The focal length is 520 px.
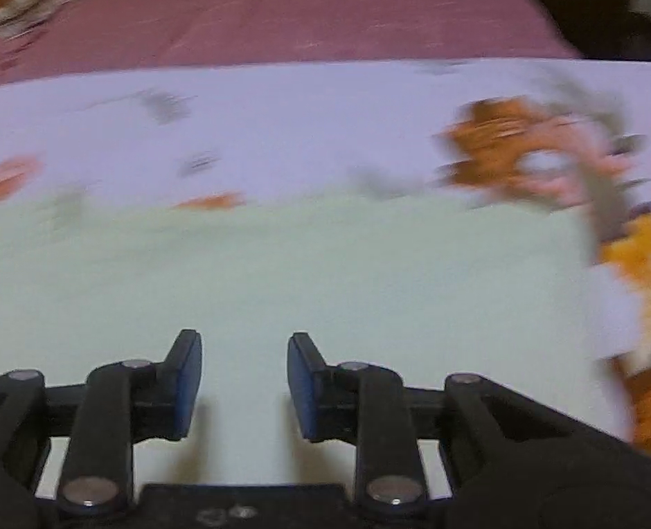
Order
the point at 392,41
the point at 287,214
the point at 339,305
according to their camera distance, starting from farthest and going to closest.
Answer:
the point at 392,41, the point at 287,214, the point at 339,305

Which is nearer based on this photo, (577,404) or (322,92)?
(577,404)

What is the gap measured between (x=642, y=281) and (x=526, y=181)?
0.09 meters

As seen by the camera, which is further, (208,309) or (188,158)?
(188,158)

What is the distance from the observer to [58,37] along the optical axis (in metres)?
1.41

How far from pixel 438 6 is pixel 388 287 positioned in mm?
1218

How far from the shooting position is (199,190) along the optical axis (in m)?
0.29

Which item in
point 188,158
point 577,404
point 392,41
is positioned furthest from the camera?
point 392,41

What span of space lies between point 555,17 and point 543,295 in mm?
3004

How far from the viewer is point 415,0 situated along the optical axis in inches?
48.63

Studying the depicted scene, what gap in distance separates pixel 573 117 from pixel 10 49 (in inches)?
65.91

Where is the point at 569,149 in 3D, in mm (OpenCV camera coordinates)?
(156, -68, 294)

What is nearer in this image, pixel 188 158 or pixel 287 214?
pixel 287 214

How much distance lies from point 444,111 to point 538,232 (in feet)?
0.42

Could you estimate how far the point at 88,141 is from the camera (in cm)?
33.2

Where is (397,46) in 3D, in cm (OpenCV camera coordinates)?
(16.2, -45.0, 100.4)

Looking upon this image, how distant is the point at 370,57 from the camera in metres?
0.97

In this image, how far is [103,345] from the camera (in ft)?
0.68

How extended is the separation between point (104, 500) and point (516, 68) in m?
0.41

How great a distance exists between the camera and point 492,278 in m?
0.22

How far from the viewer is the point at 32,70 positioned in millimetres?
1219

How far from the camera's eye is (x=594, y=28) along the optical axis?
252.3 centimetres

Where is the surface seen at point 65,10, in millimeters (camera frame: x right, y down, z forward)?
(-999, -999, 1656)
